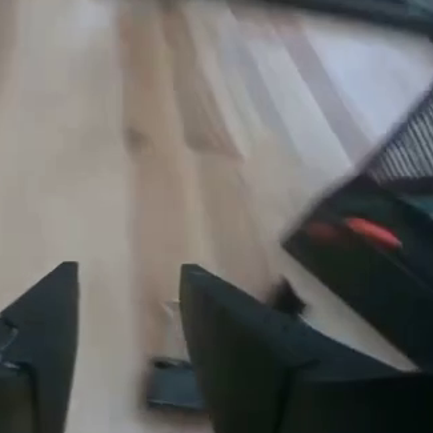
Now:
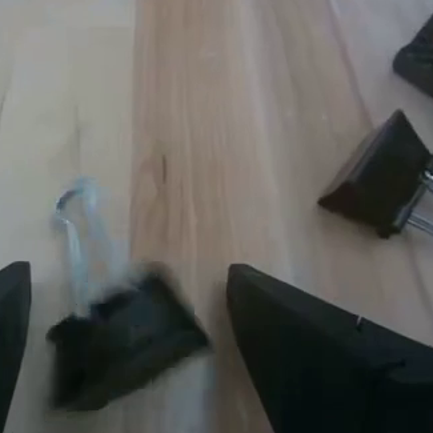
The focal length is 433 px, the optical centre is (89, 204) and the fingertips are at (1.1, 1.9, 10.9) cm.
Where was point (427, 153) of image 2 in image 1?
[300, 303]
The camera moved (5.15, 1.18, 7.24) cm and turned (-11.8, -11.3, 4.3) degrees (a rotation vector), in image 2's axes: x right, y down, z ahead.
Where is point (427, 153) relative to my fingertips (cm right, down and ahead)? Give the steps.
Same point in image 1: (300, 303)
Lens distortion: small
Without the rotation = (300, 303) rotated by (11.8, 11.3, -4.3) degrees = (416, 198)
Shift in y = 198 - 153 = 45 px
Pixels from centre = 198 - 204 = -6 px
Depth = (focal length * move down - pixels from centre * move ahead) / shift = (433 * 1.18 - (-6) * 7.24) / 45 = (510.94 - (-43.44)) / 45 = 554.38 / 45 = 12.3 cm
Right of the camera = (x - centre x) * depth / focal length = (427 - 89) * 12.3 / 433 = 9.6 cm
Down from the camera = (y - centre y) * depth / focal length = (153 - 204) * 12.3 / 433 = -1.4 cm
From the fingertips = (right, down, depth) - fingertips = (9.6, -1.4, 12.3) - (1.1, 1.9, 10.9) = (8.5, -3.3, 1.4) cm
Would the fingertips close on that exact spot? no
